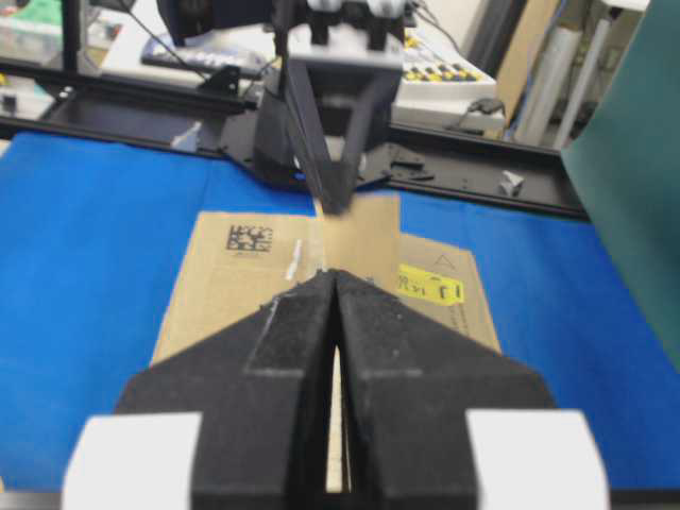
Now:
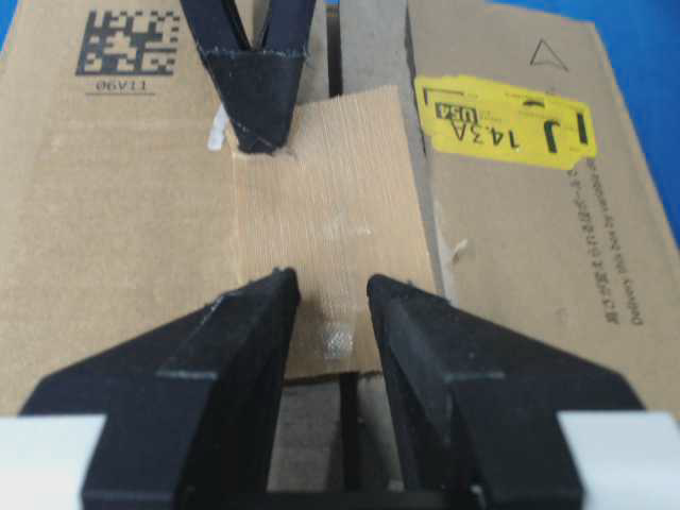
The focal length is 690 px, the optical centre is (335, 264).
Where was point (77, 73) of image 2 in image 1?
[226, 248]
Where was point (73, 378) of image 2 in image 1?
on the gripper
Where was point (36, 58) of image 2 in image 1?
[208, 241]
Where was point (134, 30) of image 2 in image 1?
[251, 233]
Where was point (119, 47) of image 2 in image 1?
[245, 239]
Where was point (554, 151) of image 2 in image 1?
[442, 298]
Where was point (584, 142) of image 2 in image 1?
[458, 296]
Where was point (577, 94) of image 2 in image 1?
[458, 278]
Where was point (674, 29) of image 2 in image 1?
[548, 277]
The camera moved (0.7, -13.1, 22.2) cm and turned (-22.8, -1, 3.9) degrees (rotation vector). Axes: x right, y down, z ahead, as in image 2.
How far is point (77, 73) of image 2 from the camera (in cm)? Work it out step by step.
Match in image 1: (226, 248)
Lens distortion: small
Corrected for the turn = (226, 248) rotated by (22.8, 1, -3.9) degrees = (218, -36)
Shift in x = 218 - 77 = 141 px
Pixels from centre = 218 - 335 = -117 px
Depth = (focal length × move right - pixels from centre × move ahead) / shift = (690 × 0.7 - (-117) × 22.2) / 141 = (483 - (-2597.4)) / 141 = 3080.4 / 141 = 21.8 cm
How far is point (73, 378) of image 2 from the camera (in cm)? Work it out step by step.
Match in image 1: it moves with the camera, so can't triangulate
Depth by eye ≈ 9.7 cm
